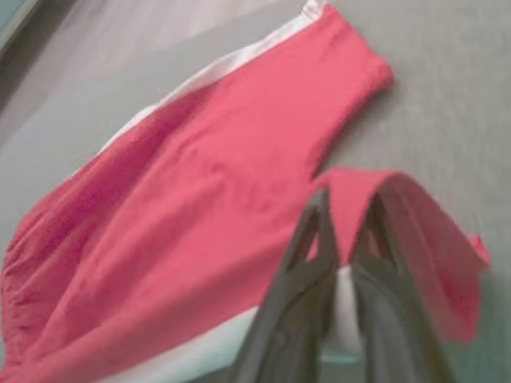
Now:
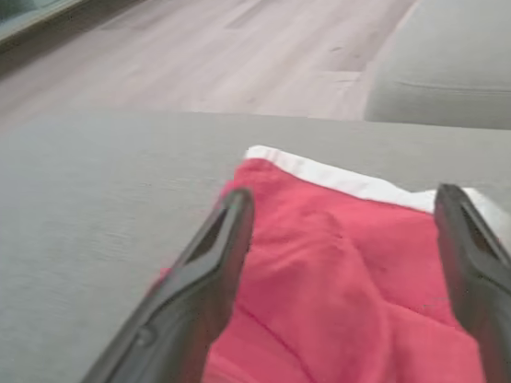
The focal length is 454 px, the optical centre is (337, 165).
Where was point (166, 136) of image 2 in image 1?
[128, 82]
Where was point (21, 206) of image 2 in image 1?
[38, 184]
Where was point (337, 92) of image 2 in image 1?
out of view
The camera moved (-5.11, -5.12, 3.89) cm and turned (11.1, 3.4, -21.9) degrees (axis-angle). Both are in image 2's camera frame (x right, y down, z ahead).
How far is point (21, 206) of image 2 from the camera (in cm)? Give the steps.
In image 1: (38, 184)
Lens distortion: small
With the camera's turn undone = (38, 184) rotated by (-11.1, -3.4, 21.9) degrees = (-4, 149)
Disparity in y = 149 − 206 = -57 px
Pixels from centre = 149 − 165 = -16 px
Depth = (focal length × move down − pixels from centre × move ahead) ÷ disparity = (454 × (-5.12) − (-16) × 3.89) ÷ (-57) = (-2324.48 − (-62.24)) ÷ (-57) = -2262.24 ÷ (-57) = 39.7 cm
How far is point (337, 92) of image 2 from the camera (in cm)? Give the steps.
In image 1: out of view, so can't triangulate
Depth ≈ 123.7 cm
